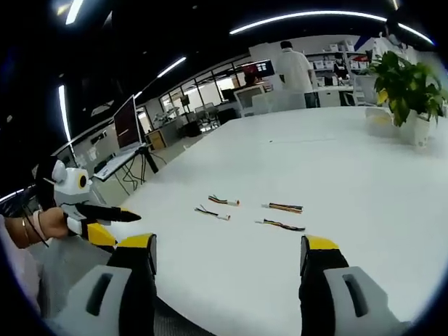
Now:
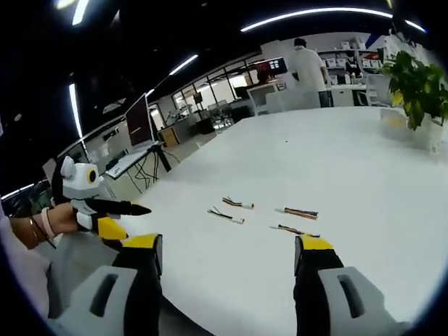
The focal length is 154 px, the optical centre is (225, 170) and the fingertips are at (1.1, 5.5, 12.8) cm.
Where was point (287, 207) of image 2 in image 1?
[272, 202]
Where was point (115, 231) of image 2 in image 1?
[104, 237]
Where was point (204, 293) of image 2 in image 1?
[194, 290]
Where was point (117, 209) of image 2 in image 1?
[107, 215]
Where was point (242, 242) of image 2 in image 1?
[229, 238]
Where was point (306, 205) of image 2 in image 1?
[291, 200]
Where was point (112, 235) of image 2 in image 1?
[101, 241]
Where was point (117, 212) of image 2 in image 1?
[107, 218]
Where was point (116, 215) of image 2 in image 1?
[106, 221]
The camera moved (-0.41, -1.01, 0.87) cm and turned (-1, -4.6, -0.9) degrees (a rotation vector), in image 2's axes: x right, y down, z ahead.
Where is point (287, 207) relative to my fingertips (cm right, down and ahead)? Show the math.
Match in image 1: (272, 202)
Lens distortion: small
Corrected for the turn = (272, 202) rotated by (1, 4.6, 0.9) degrees = (285, 201)
Shift in y = 201 - 207 = -6 px, too small to triangulate
Depth ≈ 28.7 cm
Right of the camera ≈ 12.6 cm
Down from the camera ≈ 7.5 cm
From the fingertips = (right, down, depth) - fingertips = (12.6, 7.5, 28.7) - (1.1, 5.5, 12.8) = (11.5, 2.0, 15.9) cm
Between the fingers? no
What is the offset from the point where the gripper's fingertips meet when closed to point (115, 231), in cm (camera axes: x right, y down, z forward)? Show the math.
Match in image 1: (104, 237)
Lens distortion: too large to triangulate
Depth ≈ 19.6 cm
Right of the camera ≈ -18.7 cm
Down from the camera ≈ 10.5 cm
From the fingertips = (right, down, depth) - fingertips = (-18.7, 10.5, 19.6) - (1.1, 5.5, 12.8) = (-19.8, 5.0, 6.8) cm
Between the fingers? no
